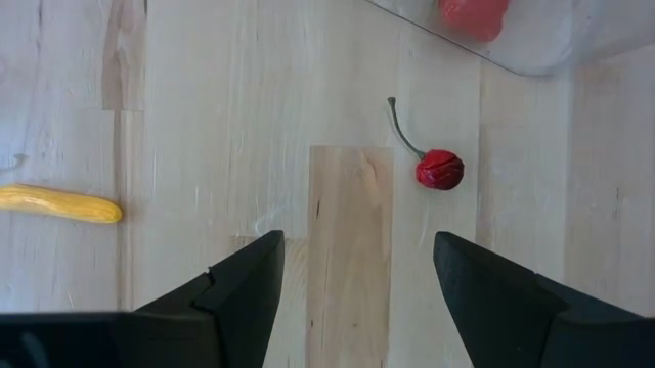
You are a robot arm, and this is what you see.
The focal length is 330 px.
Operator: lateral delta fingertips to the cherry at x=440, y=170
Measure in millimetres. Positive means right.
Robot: 42
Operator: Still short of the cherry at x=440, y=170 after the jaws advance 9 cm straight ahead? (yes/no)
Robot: no
